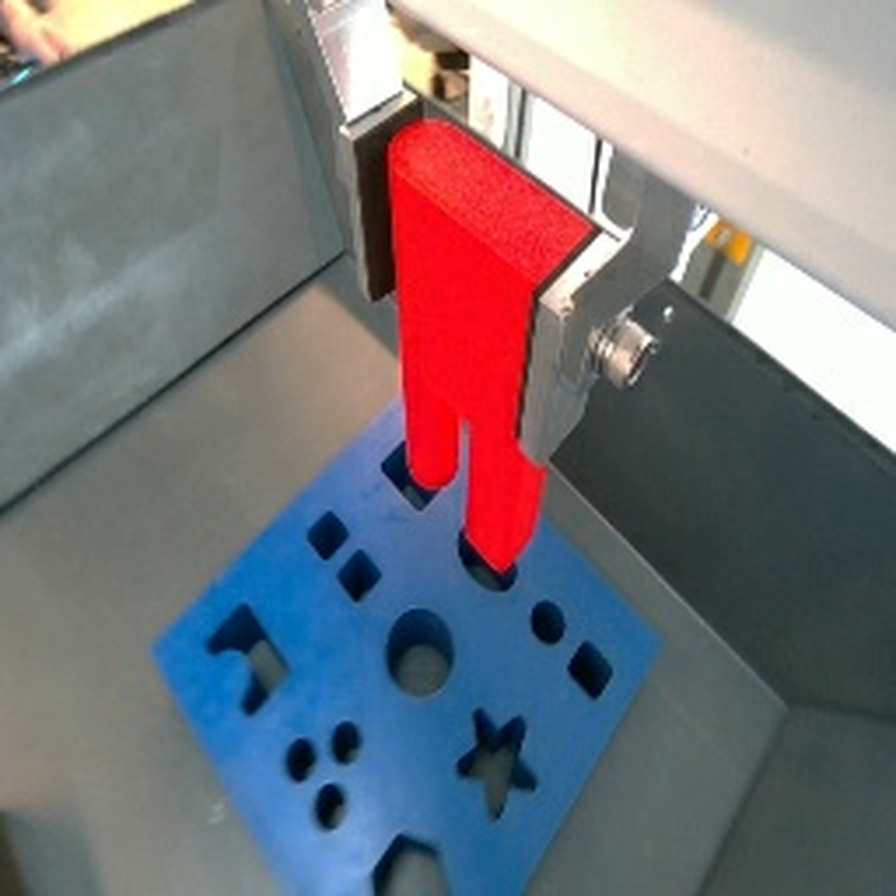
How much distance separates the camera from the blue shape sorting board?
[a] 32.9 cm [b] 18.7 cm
a
